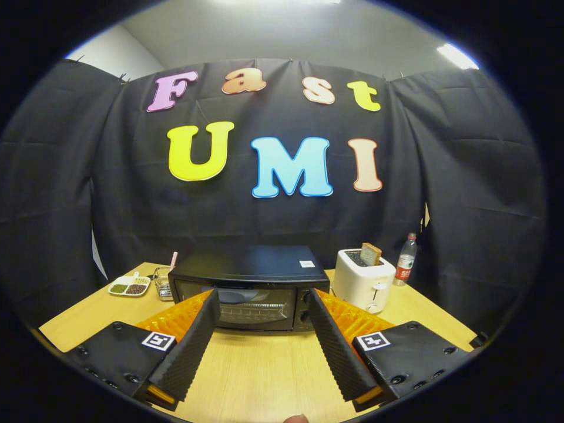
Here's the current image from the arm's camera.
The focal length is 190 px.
As far as I can tell, the spot at (361, 322) is 0.09 m from the camera.
Straight-line distance, the spot at (185, 166) to the spot at (361, 322): 0.92 m.
Depth-wise, of the spot at (185, 166) and the spot at (228, 277), the nearer is the spot at (228, 277).
Of the spot at (432, 220) and the spot at (371, 331), the one farther from the camera is the spot at (432, 220).
Seen from the camera, the spot at (227, 286) lies at a depth of 0.33 m.
Measured from the camera, the spot at (318, 126) is 0.86 m away.
As the crow flies, the spot at (227, 286) to the spot at (371, 331) is 0.31 m.
